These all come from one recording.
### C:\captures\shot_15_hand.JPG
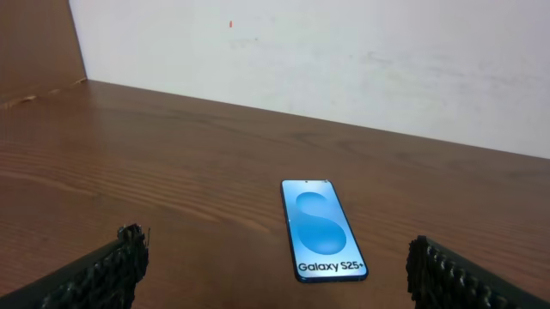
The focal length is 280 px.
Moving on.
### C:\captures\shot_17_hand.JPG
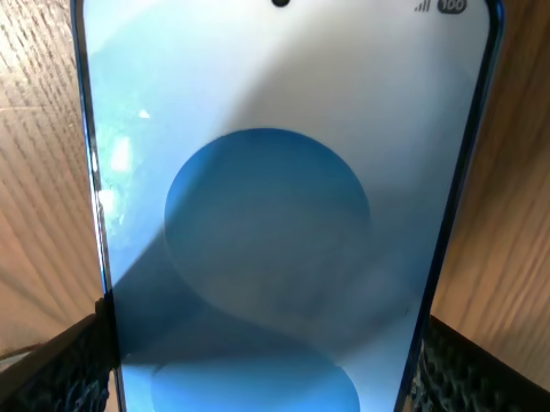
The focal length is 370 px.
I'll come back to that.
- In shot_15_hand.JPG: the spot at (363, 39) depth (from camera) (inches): 20.7
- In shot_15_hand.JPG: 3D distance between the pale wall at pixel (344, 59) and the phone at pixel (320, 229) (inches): 14.4
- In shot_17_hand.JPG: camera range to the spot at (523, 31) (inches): 5.0
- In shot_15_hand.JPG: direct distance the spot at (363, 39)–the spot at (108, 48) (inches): 21.7
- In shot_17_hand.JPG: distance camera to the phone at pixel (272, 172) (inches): 2.9
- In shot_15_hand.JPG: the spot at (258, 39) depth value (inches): 22.0
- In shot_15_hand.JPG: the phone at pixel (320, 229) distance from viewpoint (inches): 12.7
